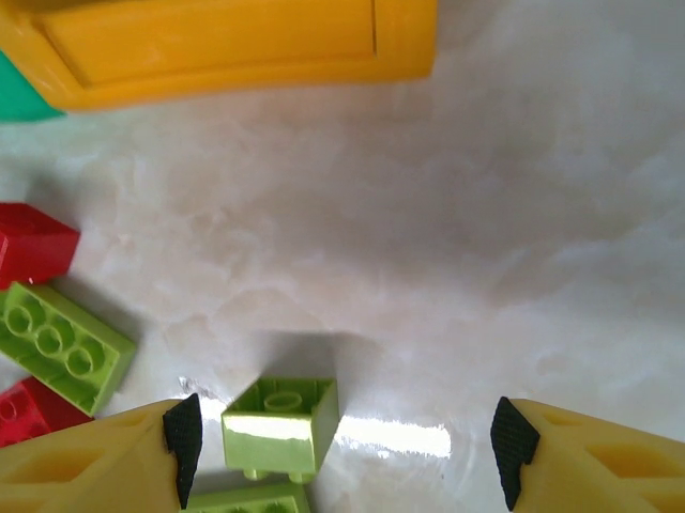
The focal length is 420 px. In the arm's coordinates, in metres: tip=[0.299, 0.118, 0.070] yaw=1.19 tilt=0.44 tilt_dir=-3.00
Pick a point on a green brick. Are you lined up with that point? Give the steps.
Green brick: pixel (241, 499)
Going straight down, the gripper lands at: (382, 345)
Offset right in the picture ~ -0.054 m
Offset up in the picture ~ -0.064 m
Picture right, in the arm's axes = (cos(yaw), sin(yaw)) = (cos(1.19), sin(1.19)) = (0.372, 0.928)
Picture up, in the arm's axes = (-sin(yaw), cos(yaw)) = (-0.928, 0.372)
Move = offset right * picture right + offset up * picture up = -0.054 * (0.372, 0.928) + (-0.064) * (-0.928, 0.372) = (0.039, -0.074) m
Goal = tip + move = (0.299, 0.118) + (0.039, -0.074) = (0.338, 0.044) m
Length of the move = sqrt(0.039**2 + (-0.074)**2) = 0.084 m
Lined up (within 0.02 m)? 0.084 >= 0.02, so no
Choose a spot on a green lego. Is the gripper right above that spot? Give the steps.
Green lego: pixel (282, 424)
Going straight down, the gripper lands at: (382, 345)
Offset right in the picture ~ -0.028 m
Offset up in the picture ~ -0.020 m
Picture right, in the arm's axes = (cos(yaw), sin(yaw)) = (cos(1.19), sin(1.19)) = (0.372, 0.928)
Picture up, in the arm's axes = (-sin(yaw), cos(yaw)) = (-0.928, 0.372)
Move = offset right * picture right + offset up * picture up = -0.028 * (0.372, 0.928) + (-0.020) * (-0.928, 0.372) = (0.008, -0.033) m
Goal = tip + move = (0.299, 0.118) + (0.008, -0.033) = (0.307, 0.085) m
Length of the move = sqrt(0.008**2 + (-0.033)**2) = 0.034 m
Lined up (within 0.02 m)? 0.034 >= 0.02, so no
